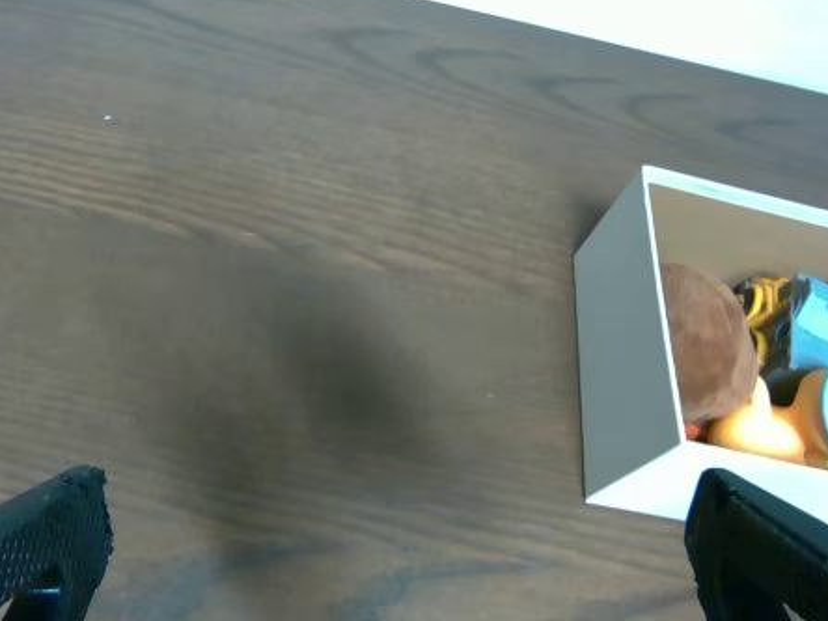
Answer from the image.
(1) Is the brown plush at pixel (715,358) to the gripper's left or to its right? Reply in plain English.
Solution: With the gripper as reference, the brown plush at pixel (715,358) sits to the right.
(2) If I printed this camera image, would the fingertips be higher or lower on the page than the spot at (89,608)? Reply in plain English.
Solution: The fingertips are higher in the camera image.
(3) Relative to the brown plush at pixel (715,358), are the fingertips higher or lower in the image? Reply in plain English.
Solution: In the image, the fingertips appear lower than the brown plush at pixel (715,358).
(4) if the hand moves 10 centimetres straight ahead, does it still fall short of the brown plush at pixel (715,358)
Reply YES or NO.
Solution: YES
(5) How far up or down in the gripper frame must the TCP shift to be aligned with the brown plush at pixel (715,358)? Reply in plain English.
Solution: For the arm to point straight at the brown plush at pixel (715,358), its up/down shift in the gripper frame is 11.3 centimetres down.
